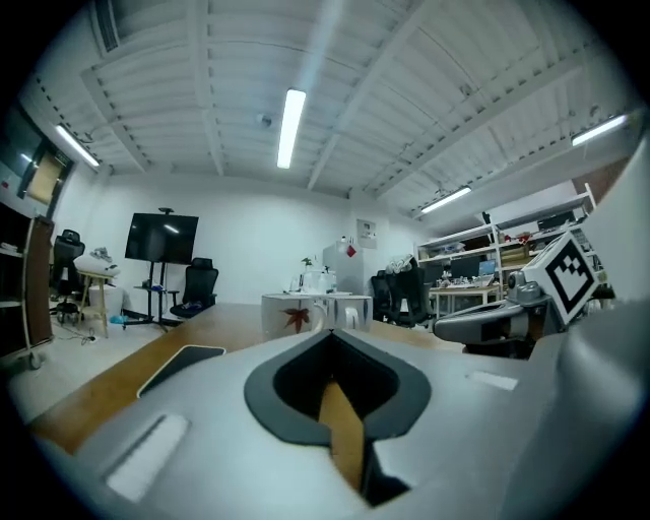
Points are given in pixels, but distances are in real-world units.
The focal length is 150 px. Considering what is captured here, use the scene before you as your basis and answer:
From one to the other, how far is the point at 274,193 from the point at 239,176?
796mm

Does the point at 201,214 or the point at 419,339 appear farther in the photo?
the point at 201,214

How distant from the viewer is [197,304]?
162.2 centimetres

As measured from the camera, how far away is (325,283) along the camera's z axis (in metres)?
1.578

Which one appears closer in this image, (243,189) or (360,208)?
(243,189)

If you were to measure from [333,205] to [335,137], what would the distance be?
1.492m

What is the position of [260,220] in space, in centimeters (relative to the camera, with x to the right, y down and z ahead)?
(-118.4, -60.6, 256.2)

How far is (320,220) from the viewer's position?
299.8cm

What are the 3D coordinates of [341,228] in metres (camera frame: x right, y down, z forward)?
(0.298, -0.562, 3.142)

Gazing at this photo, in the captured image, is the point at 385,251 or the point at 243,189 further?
the point at 385,251

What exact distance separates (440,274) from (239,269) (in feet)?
13.232

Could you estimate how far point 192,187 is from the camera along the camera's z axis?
215.3 cm

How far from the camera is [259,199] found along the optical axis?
2.621m

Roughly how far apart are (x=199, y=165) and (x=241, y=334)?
11.550 ft

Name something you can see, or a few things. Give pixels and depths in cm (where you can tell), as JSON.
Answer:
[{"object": "leaf-print mug", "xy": [297, 314], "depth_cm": 18.2}, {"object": "blue-marked mug", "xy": [350, 310]}, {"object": "black phone", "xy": [181, 365]}]

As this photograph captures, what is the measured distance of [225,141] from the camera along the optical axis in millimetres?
1873

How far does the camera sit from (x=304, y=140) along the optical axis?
205.0 centimetres

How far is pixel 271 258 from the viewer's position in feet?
8.296
